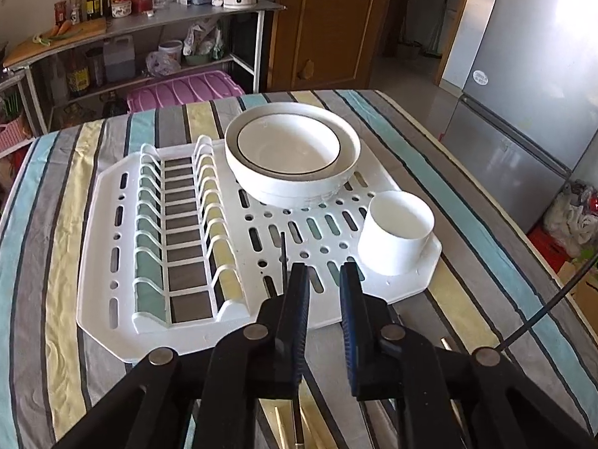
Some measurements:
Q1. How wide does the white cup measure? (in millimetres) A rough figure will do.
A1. 63 mm.

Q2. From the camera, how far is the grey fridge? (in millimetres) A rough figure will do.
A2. 689 mm.

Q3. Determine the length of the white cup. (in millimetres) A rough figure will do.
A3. 89 mm.

